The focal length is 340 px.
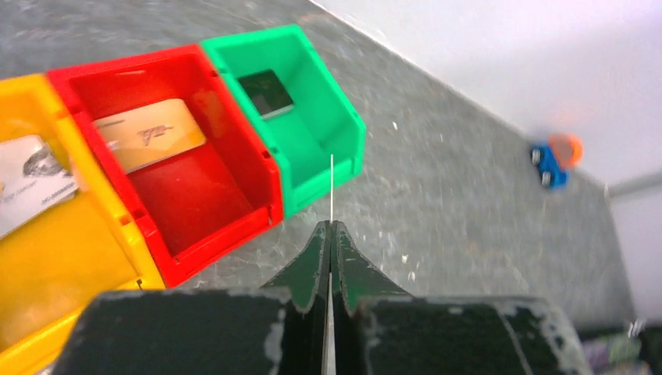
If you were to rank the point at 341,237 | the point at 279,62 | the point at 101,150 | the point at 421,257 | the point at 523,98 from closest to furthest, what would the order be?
the point at 341,237 → the point at 101,150 → the point at 279,62 → the point at 421,257 → the point at 523,98

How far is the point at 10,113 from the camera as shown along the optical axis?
243 mm

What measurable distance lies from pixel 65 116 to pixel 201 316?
10.99 inches

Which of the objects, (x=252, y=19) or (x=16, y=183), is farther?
(x=252, y=19)

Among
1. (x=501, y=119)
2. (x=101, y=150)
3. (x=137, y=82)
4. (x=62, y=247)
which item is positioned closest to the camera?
(x=101, y=150)

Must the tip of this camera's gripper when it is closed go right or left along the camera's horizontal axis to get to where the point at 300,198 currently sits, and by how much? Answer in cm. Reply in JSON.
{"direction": "left", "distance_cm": 3.5}

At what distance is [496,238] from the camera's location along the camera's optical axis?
54.3cm

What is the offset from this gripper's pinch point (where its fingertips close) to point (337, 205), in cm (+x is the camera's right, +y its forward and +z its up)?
(0.3, 26.7, -0.1)

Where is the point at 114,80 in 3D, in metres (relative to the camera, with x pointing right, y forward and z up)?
(-0.183, 0.276, 0.090)

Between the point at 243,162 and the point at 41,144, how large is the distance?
0.16m

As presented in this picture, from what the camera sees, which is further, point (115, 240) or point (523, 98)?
point (523, 98)

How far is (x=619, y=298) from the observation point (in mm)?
666

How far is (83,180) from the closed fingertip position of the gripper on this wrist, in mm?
201

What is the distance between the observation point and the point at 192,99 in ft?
1.13

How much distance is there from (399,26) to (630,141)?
1.749ft

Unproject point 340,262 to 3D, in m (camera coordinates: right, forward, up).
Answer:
(0.001, 0.099, -0.022)

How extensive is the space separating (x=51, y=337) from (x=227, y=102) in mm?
213

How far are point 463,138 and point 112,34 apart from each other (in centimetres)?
52.3

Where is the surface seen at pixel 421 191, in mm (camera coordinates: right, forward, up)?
(124, 496, -4)

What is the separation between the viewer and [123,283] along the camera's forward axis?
274 millimetres

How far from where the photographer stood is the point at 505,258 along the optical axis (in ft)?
1.77

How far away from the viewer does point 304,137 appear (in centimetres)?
42.2

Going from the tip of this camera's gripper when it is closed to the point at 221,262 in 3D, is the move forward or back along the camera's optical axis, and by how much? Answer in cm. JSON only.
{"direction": "forward", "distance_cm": 17.9}

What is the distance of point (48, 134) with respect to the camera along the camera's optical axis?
0.932 ft

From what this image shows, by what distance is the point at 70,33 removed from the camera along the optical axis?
13.13 inches

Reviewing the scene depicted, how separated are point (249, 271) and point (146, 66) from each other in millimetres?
207
